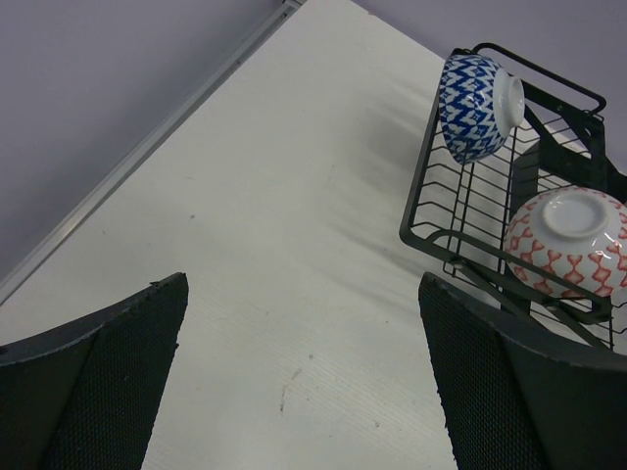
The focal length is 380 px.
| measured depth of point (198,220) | 0.416 m. |
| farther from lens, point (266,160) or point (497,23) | Point (497,23). |
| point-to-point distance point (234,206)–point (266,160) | 0.075 m. |
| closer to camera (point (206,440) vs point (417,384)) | Point (206,440). |
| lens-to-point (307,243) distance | 0.436 m. |
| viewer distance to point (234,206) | 0.432 m. |
